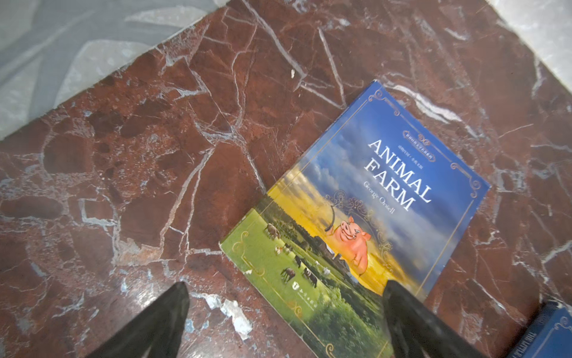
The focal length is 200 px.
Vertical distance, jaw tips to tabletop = 82 mm
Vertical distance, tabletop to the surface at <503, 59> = 0 mm
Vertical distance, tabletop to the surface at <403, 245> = 20 mm
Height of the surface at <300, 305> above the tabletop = 18 mm
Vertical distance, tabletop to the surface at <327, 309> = 19 mm
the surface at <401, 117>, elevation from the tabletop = 15 mm
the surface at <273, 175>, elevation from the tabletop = 0 mm
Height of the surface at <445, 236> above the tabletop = 23 mm
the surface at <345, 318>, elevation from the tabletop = 20 mm
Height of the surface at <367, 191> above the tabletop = 15 mm
